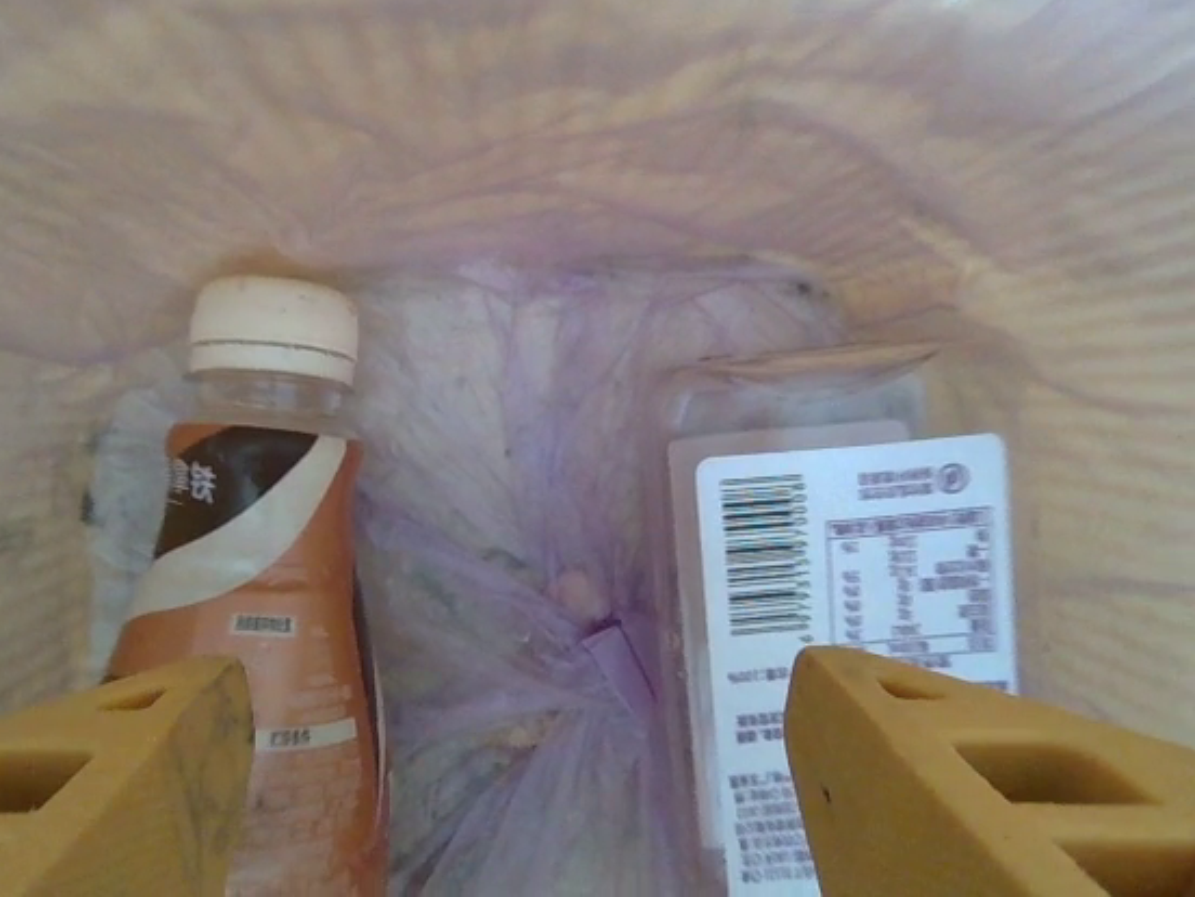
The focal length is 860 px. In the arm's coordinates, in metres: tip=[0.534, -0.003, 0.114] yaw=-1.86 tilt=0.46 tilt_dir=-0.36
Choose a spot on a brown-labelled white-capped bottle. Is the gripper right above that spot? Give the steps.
Brown-labelled white-capped bottle: pixel (252, 573)
Going straight down, the gripper lands at: (503, 545)
Offset right in the picture: about -0.045 m
Offset up in the picture: about 0.002 m
Picture right, in the arm's axes = (cos(yaw), sin(yaw)) = (cos(-1.86), sin(-1.86)) = (-0.285, -0.958)
Picture up, in the arm's axes = (-sin(yaw), cos(yaw)) = (0.958, -0.285)
Move = offset right * picture right + offset up * picture up = -0.045 * (-0.285, -0.958) + 0.002 * (0.958, -0.285) = (0.015, 0.043) m
New position = tip + move = (0.534, -0.003) + (0.015, 0.043) = (0.549, 0.040) m
Length of the move = sqrt(0.015^2 + 0.043^2) = 0.046 m
Lined up (within 0.02 m)? 0.046 >= 0.02, so no
